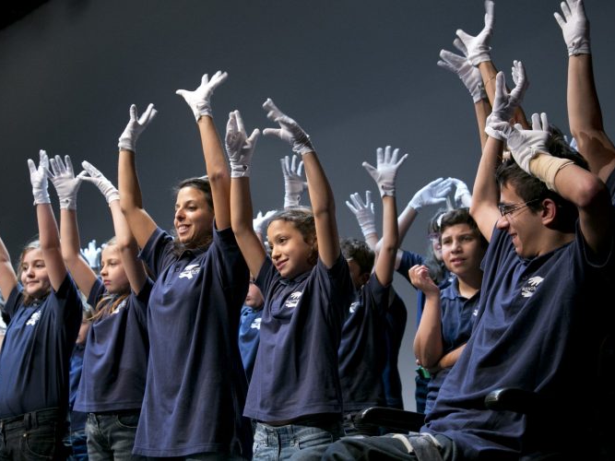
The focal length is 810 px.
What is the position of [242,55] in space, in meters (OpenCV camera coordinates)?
(-0.44, -1.17, 5.42)

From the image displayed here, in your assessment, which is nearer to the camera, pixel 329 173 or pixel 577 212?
pixel 577 212

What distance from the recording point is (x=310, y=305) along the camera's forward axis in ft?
9.16

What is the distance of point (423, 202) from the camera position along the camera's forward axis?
405cm

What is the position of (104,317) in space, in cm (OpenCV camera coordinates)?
(-85, 37, 341)

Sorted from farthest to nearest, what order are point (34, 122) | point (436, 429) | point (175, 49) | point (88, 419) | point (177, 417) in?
point (34, 122) > point (175, 49) > point (88, 419) > point (177, 417) > point (436, 429)

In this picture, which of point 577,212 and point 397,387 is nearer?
point 577,212

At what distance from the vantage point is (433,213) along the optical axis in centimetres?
435

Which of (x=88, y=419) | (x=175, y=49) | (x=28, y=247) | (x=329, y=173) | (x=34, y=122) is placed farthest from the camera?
(x=34, y=122)

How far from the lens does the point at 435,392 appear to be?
2.95 m

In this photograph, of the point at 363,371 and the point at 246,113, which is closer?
the point at 363,371

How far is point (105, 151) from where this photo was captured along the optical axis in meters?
6.51

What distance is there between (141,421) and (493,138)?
1.52 metres

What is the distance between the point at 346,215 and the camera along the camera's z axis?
183 inches

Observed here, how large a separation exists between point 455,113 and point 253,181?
1503mm

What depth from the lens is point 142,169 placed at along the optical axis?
600cm

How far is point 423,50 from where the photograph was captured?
4.40 meters

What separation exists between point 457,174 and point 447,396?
2.36 metres

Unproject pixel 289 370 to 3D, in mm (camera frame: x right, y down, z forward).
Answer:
(-58, 464, 2695)

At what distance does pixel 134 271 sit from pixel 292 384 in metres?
0.96

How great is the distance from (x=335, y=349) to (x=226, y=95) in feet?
9.91

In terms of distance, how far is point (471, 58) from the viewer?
2.77 meters

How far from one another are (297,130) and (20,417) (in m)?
1.71
